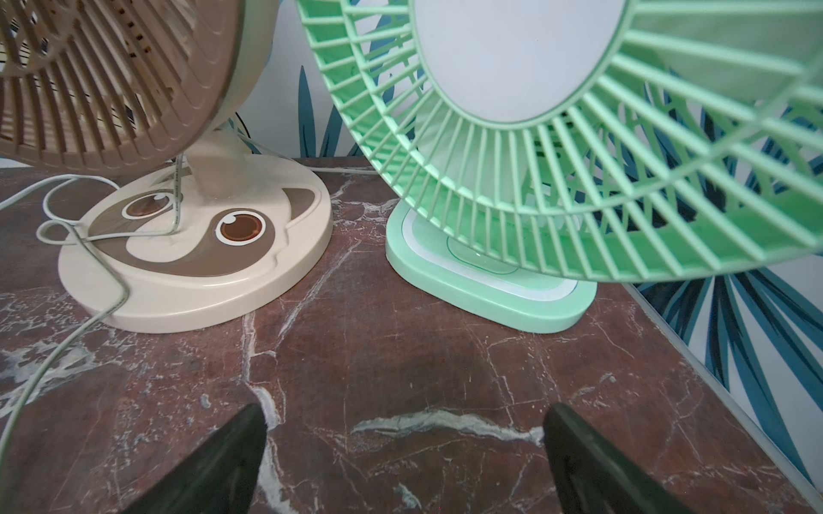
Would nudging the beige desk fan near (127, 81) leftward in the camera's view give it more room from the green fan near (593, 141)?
yes
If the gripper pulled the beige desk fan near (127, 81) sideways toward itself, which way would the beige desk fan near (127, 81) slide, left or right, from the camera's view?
right
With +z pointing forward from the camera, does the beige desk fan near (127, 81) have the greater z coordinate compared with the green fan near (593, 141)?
yes
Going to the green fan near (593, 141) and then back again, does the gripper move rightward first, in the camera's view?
yes
